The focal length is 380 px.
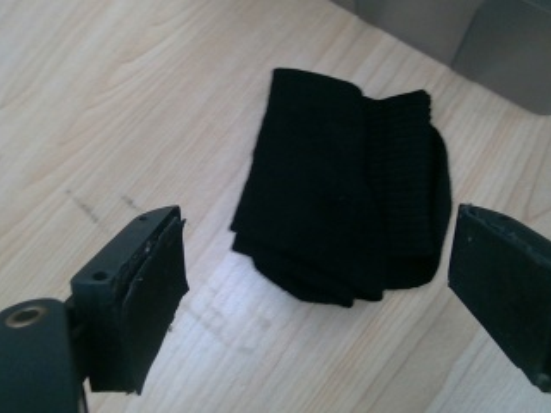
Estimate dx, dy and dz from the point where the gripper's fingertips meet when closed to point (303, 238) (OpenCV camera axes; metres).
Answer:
(0.002, 0.006, 0.047)

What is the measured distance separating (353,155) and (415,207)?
0.034 metres

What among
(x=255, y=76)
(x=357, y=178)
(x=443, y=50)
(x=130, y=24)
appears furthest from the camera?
(x=130, y=24)

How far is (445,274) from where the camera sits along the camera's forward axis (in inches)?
6.93

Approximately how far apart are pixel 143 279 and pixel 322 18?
0.191 m

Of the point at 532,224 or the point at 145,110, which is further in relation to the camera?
the point at 145,110

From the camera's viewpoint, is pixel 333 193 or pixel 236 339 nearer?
pixel 333 193

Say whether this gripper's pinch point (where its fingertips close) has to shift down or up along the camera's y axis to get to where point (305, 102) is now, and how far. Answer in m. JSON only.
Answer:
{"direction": "up", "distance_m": 0.055}

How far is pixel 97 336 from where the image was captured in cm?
6.5

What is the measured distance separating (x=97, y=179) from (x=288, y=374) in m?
0.153

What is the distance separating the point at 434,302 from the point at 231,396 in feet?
0.358

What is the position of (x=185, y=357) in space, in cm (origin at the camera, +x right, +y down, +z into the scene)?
(-4.7, 7.8, 19.2)

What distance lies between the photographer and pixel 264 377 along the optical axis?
184 mm

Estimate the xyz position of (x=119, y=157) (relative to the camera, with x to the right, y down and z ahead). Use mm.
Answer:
(-91, -29, 219)

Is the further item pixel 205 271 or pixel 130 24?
pixel 130 24

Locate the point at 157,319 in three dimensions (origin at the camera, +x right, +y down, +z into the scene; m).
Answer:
(-0.025, 0.024, 0.080)

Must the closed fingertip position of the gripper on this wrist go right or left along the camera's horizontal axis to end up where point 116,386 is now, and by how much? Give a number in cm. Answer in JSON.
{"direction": "left", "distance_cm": 3.9}

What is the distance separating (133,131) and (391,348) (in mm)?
184

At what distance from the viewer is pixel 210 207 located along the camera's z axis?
0.204 metres

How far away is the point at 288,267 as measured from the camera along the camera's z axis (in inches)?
6.37

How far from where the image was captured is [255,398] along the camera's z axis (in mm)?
183

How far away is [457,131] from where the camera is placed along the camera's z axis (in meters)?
0.186

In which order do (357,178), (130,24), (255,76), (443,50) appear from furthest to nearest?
(130,24)
(255,76)
(443,50)
(357,178)

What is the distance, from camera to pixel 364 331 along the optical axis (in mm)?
178

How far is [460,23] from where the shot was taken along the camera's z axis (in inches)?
6.17

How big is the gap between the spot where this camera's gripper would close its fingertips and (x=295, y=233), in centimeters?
4.9
